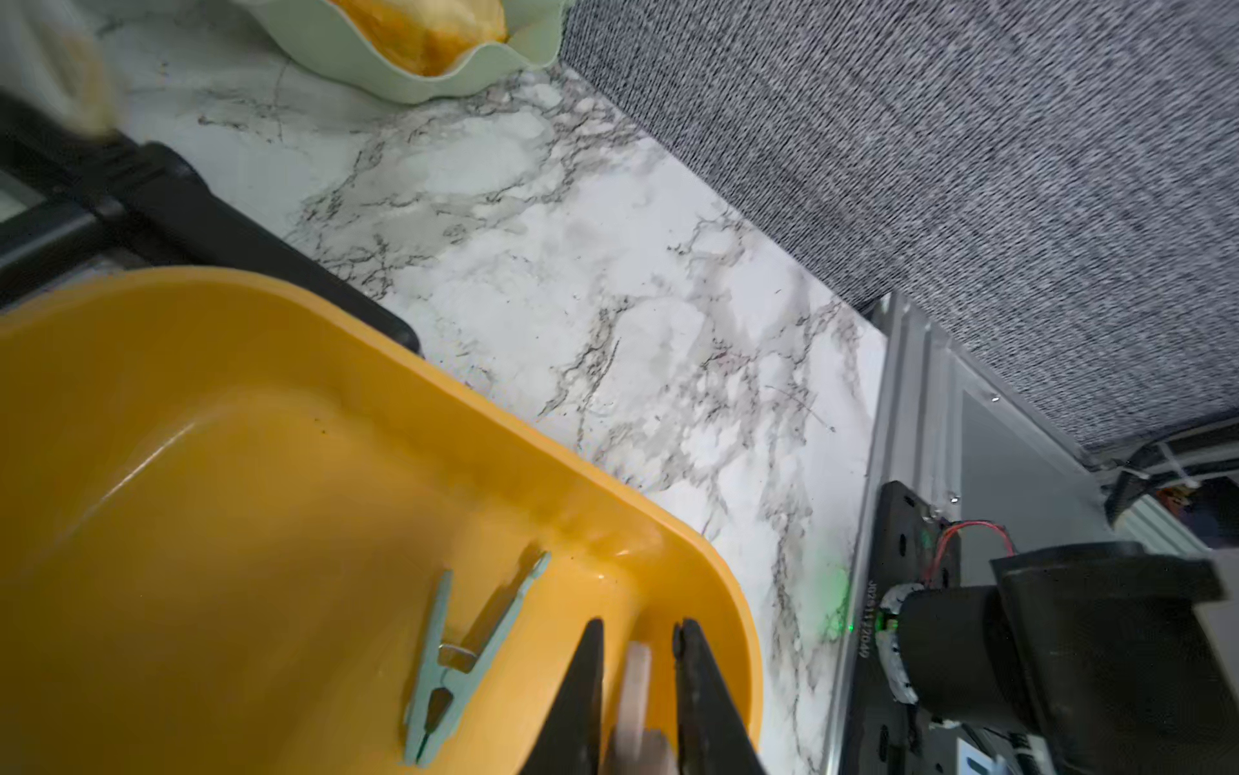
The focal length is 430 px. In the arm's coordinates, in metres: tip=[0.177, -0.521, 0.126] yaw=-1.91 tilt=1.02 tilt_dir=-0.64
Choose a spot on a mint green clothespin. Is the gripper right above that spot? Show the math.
Mint green clothespin: at (436, 676)
Going straight down, the gripper lands at: (523, 639)
Offset right in the picture ≈ -0.032 m
Offset up in the picture ≈ -0.011 m
Picture right, in the arm's axes = (cos(yaw), sin(yaw)) = (cos(-1.91), sin(-1.91)) = (-0.333, -0.943)
Picture up, in the arm's axes = (-sin(yaw), cos(yaw)) = (0.943, -0.333)
Move = offset right × picture right + offset up × picture up = -0.032 × (-0.333, -0.943) + (-0.011) × (0.943, -0.333) = (0.000, 0.034) m
New position = tip + move = (0.177, -0.521) + (0.000, 0.034) = (0.177, -0.487) m
Length of the move = √(0.000² + 0.034²) = 0.034 m
Lined up (within 0.02 m)? 0.034 ≥ 0.02, so no
